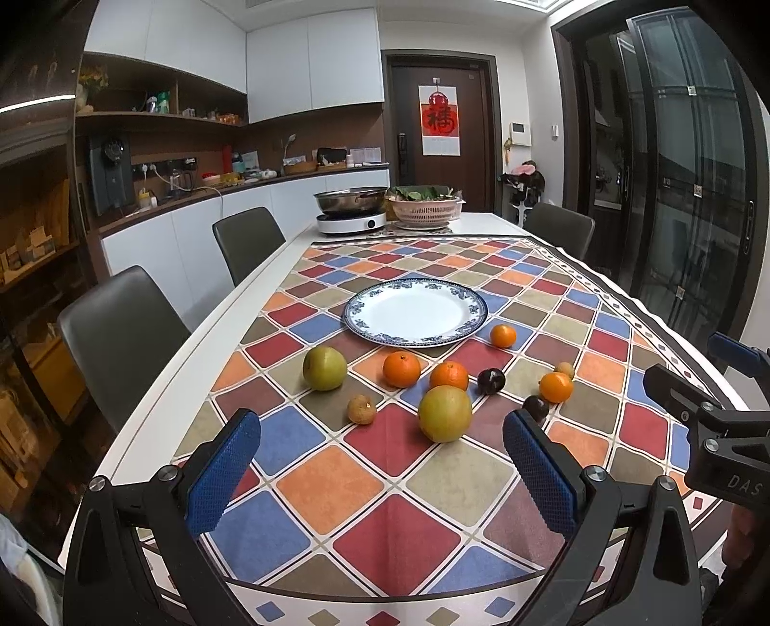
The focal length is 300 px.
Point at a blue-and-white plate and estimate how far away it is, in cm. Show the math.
Location: (404, 311)
Endpoints: (343, 312), (487, 312)
Size in the image = 487 − 343 = 144 px
Actual size ≈ 21.4 cm
Distance from the camera = focal length × actual size ÷ size in the image = 300 × 21.4 ÷ 144 = 44.6 cm
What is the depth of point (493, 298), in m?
0.48
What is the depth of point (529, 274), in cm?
57.4
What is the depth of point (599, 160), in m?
1.78
